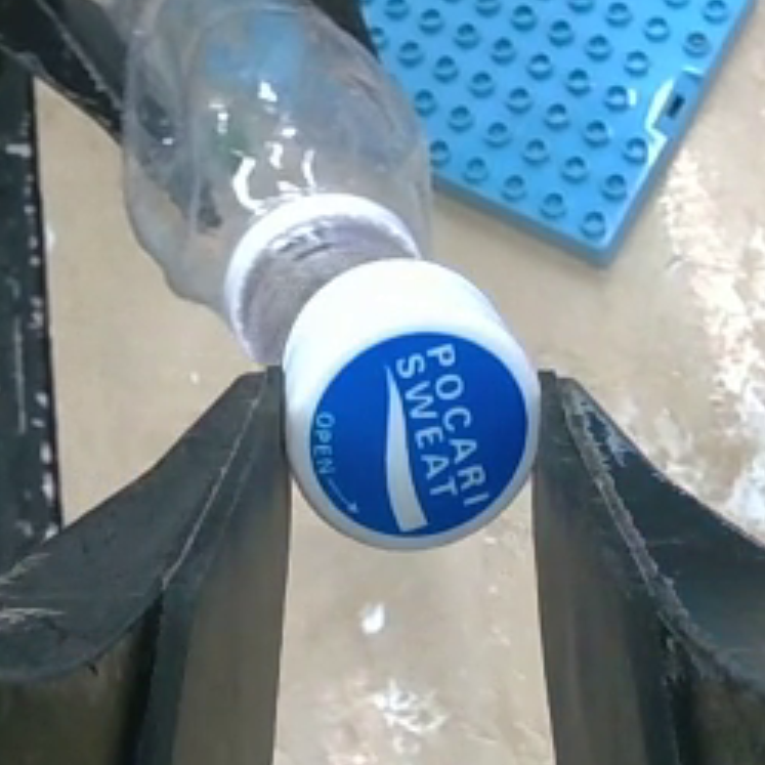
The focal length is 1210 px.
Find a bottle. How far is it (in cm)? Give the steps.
Pixel: (274, 164)
Edge pixels: (191, 298), (423, 147)
Span in pixels = √((423 − 191)² + (298 − 147)²) = 277 px
True span ≈ 4.7 cm
Depth = focal length × true span ÷ span in pixels = 1210 × 4.7 ÷ 277 = 20.5 cm
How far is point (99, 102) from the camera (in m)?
0.245
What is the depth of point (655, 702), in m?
0.070
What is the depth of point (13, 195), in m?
0.489
